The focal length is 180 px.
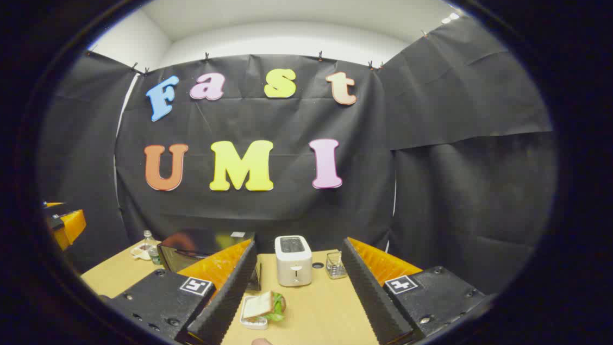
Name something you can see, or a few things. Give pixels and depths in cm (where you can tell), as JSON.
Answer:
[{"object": "oven", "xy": [198, 249], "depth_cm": 42.7}, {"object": "small tray", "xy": [254, 325]}]

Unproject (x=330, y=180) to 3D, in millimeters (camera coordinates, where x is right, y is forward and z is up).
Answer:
(128, 939, -50)

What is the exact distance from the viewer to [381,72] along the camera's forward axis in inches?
39.12

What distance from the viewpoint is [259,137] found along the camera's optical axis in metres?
0.90

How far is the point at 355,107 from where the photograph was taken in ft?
3.25

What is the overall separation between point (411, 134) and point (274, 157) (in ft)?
2.52

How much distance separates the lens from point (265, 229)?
0.86 metres

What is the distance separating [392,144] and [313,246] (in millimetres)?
830

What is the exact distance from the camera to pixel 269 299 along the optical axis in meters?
0.34

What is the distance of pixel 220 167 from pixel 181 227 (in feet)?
1.49

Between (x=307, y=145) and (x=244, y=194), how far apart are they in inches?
17.69

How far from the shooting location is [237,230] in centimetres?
82.5

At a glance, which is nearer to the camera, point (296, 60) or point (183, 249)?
point (183, 249)

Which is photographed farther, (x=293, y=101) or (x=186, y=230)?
(x=293, y=101)

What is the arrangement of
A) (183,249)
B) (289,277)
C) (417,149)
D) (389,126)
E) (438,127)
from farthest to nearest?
(389,126) > (417,149) > (438,127) > (289,277) > (183,249)

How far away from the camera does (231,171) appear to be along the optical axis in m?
0.85

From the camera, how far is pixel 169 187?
29.61 inches

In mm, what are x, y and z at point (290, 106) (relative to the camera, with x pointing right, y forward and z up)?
(-86, 933, 426)
